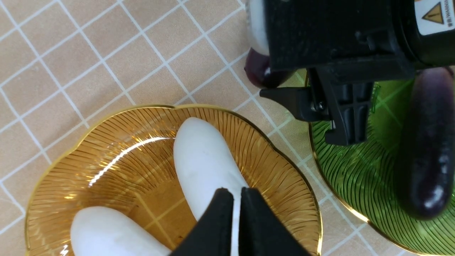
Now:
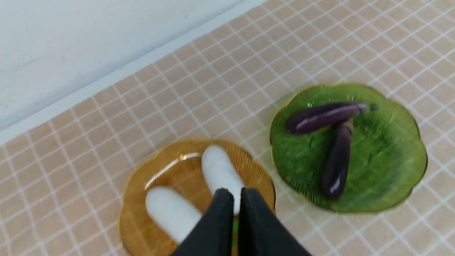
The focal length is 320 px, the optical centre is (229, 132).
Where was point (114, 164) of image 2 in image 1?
[6, 146]
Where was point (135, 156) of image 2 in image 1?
[45, 131]
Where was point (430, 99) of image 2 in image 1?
out of view
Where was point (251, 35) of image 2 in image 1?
out of view
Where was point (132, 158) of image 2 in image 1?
[39, 136]
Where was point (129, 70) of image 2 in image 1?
out of view
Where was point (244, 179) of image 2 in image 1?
[254, 177]
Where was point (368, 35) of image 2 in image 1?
out of view
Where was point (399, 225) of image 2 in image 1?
out of view
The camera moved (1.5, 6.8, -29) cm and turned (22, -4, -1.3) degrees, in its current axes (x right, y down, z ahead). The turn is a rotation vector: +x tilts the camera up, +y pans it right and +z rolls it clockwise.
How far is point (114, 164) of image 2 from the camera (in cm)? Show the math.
In image 1: (6, 146)
Lens distortion: small
With the camera's turn undone = (6, 146) rotated by (-22, 4, 1.3) degrees = (18, 269)
Parallax in y = 269 - 164 = 105 px
Pixels from centre = 269 - 132 = 137 px
Depth = (focal length × move down - pixels from centre × move ahead) / parallax = (320 × 6.8 - 137 × (-29)) / 105 = (2176 - (-3973)) / 105 = 6149 / 105 = 58.6 cm
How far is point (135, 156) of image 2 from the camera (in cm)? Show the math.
In image 1: (45, 131)
Lens distortion: small
With the camera's turn undone = (45, 131) rotated by (-22, 4, 1.3) degrees = (60, 253)
Parallax in y = 253 - 156 = 97 px
Pixels from centre = 253 - 132 = 121 px
Depth = (focal length × move down - pixels from centre × move ahead) / parallax = (320 × 6.8 - 121 × (-29)) / 97 = (2176 - (-3509)) / 97 = 5685 / 97 = 58.6 cm
